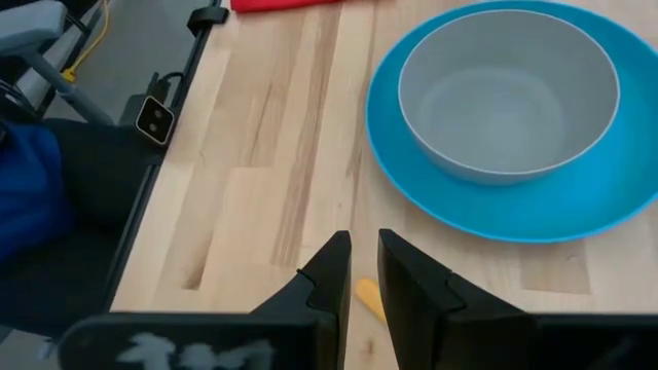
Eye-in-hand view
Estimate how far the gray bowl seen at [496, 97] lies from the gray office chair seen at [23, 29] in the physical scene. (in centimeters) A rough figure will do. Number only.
89
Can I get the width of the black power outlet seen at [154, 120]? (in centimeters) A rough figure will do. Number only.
4
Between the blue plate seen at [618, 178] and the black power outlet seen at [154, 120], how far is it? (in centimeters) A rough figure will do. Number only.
44
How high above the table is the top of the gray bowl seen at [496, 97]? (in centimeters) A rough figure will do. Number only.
7
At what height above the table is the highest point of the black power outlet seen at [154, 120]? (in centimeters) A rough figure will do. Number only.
5
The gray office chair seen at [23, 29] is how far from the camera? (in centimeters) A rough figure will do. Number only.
67
